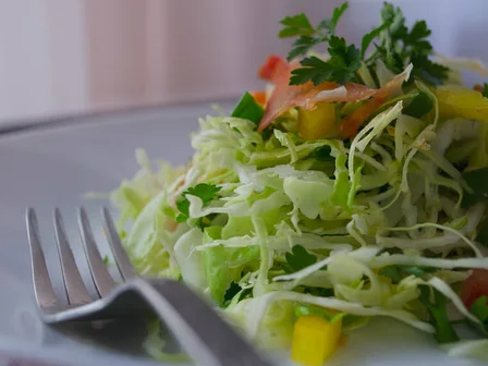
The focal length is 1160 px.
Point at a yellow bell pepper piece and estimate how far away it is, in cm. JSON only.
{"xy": [468, 105], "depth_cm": 39.3}
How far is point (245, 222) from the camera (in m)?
0.386
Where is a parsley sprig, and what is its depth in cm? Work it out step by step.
Position in the image: (353, 57)
Edges: (279, 35), (431, 50)
Size in the image = sqrt((431 - 279)^2 + (50 - 35)^2) = 153 px
Physical size: about 5.5 cm
Depth = focal length * physical size / size in the image = 1160 * 5.5 / 153 = 41.7 cm
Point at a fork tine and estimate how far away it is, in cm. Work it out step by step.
Position in the image: (38, 264)
Edges: (28, 208), (47, 306)
Size in the image = sqrt((47 - 28)^2 + (306 - 208)^2) = 100 px
Physical size: about 3.2 cm
Depth = focal length * physical size / size in the image = 1160 * 3.2 / 100 = 37.1 cm
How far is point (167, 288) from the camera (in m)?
0.307
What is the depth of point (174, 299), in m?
0.301
